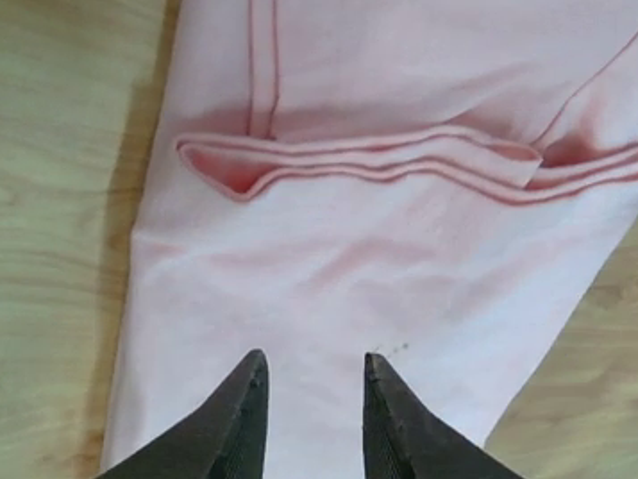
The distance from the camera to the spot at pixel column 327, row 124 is 20 centimeters.
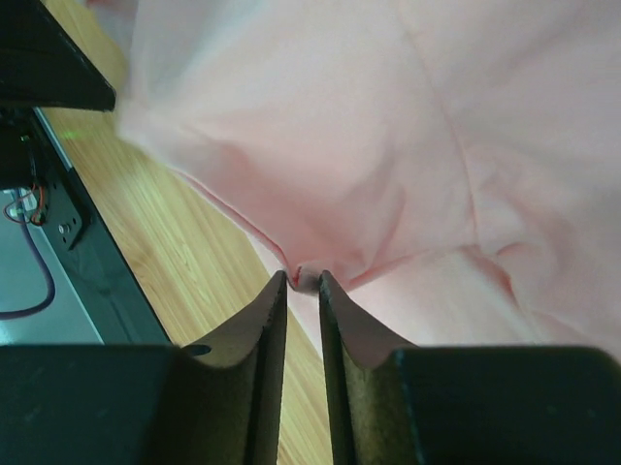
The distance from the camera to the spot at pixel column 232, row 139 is 21 centimeters.
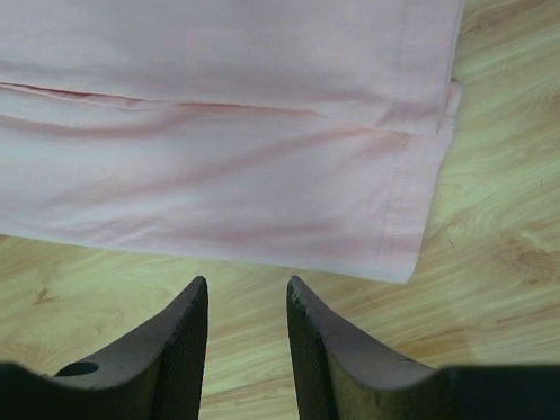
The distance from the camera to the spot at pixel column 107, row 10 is 25 centimeters.
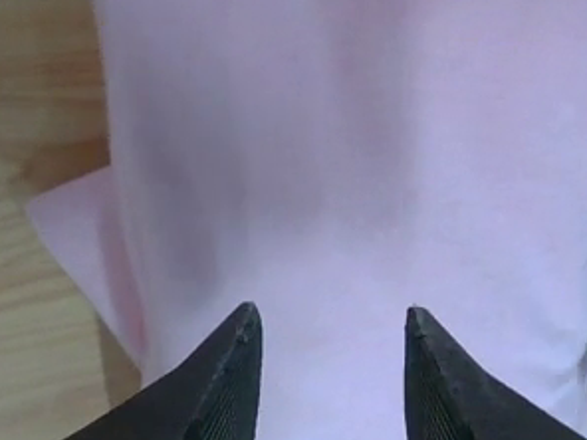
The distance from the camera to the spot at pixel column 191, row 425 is 9 centimeters.
